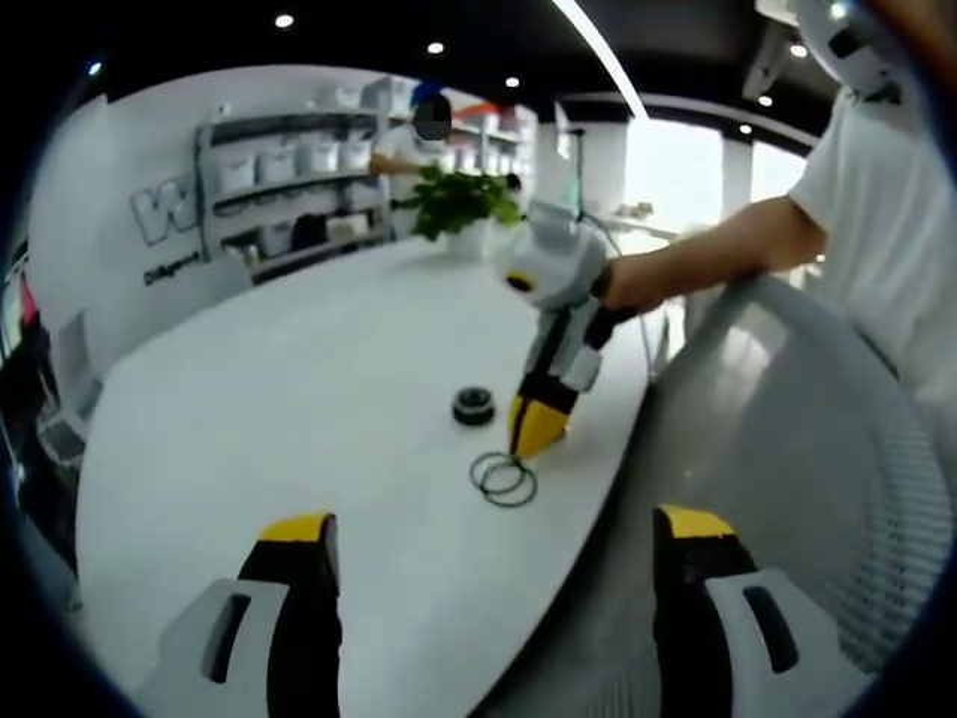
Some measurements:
| depth at the metal wheel @ <474, 406> | 0.300 m |
| the metal wheel @ <474, 406> physical width | 0.040 m |
